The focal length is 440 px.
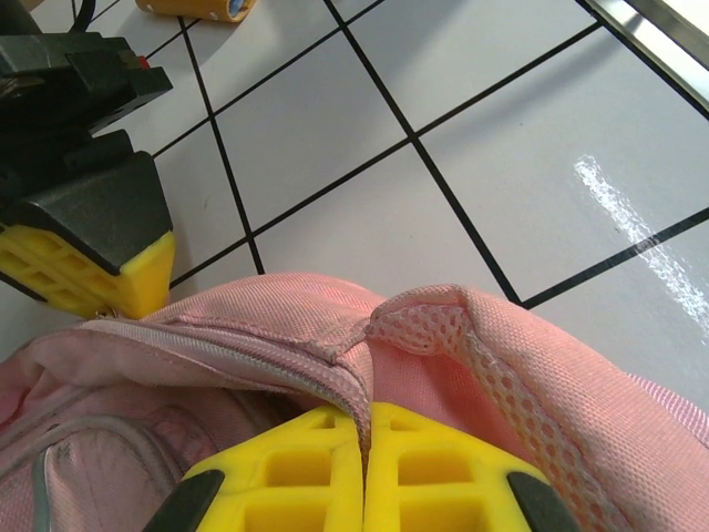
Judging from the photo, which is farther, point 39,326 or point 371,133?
point 39,326

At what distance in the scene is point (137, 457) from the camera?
5.54 inches

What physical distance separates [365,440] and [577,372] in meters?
0.045

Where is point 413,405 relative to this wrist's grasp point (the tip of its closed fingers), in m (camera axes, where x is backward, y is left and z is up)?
(-0.022, -0.015, -0.002)

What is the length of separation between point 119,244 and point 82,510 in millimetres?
89

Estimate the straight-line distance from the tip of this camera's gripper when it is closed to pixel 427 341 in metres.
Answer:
0.026

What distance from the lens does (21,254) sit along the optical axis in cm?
15.6

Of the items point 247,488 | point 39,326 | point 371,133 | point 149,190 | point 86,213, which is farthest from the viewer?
point 39,326

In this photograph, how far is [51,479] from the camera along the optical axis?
0.464 ft

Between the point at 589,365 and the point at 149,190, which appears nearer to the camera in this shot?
the point at 589,365

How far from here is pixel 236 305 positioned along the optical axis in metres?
0.112

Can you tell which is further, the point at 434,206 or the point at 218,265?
the point at 218,265

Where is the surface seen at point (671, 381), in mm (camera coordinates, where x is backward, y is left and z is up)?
(-146, -108, -38)

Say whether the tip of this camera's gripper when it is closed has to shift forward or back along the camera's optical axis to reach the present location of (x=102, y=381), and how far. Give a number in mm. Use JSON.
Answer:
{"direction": "forward", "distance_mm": 54}

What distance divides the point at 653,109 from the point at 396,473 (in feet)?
0.621

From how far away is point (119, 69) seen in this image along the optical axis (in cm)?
14.9

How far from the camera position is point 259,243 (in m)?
0.233

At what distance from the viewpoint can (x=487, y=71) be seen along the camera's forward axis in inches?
8.44

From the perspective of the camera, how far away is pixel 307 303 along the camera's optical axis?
0.111 meters

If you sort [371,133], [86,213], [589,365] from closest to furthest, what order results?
[589,365], [86,213], [371,133]

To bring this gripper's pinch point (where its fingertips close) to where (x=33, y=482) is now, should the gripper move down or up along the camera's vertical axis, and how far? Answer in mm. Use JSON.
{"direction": "down", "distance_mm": 37}

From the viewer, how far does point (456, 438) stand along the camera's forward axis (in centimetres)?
7.5

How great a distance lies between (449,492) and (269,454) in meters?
0.029

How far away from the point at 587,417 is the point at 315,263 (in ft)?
0.494

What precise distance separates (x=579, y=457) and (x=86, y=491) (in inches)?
5.74

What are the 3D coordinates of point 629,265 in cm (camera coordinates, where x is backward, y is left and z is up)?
(-16.3, -10.4, 0.1)

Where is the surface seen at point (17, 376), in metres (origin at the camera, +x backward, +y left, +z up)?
(-0.167, 0.129, -0.041)
